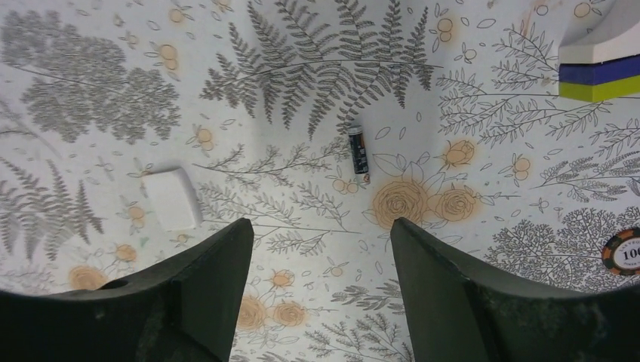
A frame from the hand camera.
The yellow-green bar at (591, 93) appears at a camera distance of 17.9 cm.
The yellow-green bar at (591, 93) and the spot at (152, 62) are 27.2 cm apart.
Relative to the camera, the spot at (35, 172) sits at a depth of 26.2 cm.
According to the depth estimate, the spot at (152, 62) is 22.3 cm from the camera.
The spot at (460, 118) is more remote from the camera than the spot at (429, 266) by 12.4 cm.
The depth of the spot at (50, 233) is 28.3 cm.
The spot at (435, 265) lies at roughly 8.9 cm from the camera.
